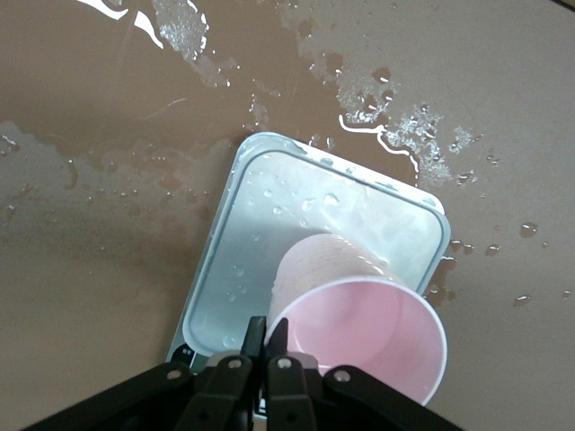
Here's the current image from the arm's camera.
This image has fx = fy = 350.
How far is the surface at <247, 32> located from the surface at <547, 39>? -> ~0.200 m
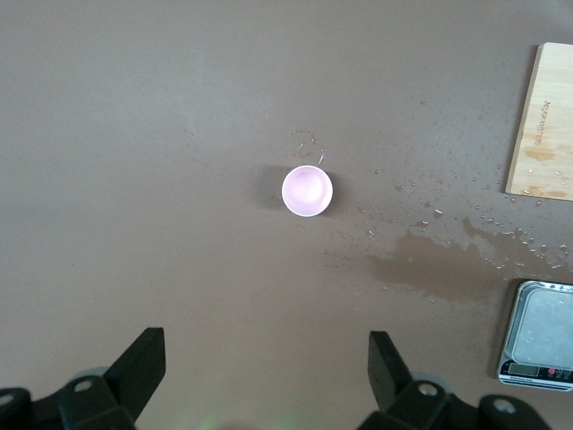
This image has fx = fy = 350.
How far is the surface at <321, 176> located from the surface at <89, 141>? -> ~0.409 m
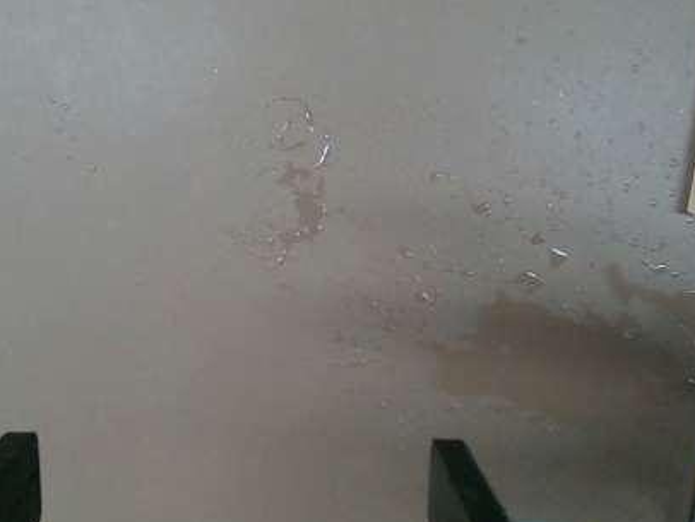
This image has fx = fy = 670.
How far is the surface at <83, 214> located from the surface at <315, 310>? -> ~0.222 m
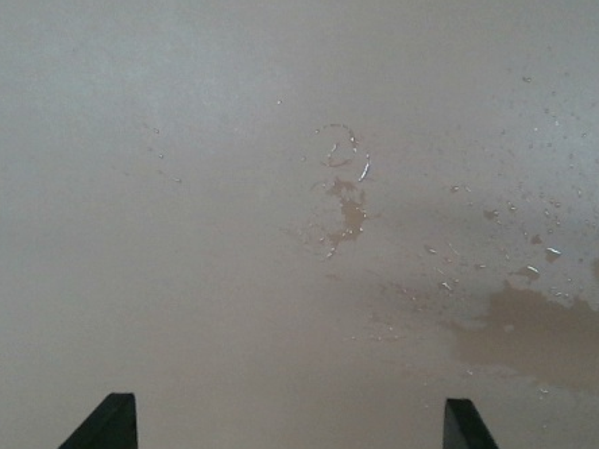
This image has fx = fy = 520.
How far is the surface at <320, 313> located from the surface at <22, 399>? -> ~0.362 m
